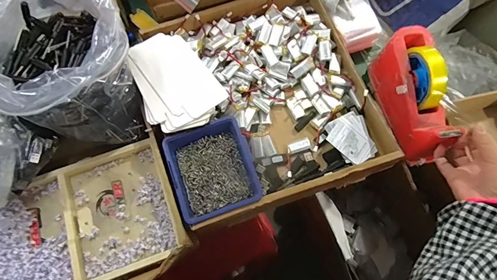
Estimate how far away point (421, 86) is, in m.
0.474
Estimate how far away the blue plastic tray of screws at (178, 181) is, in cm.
50.8
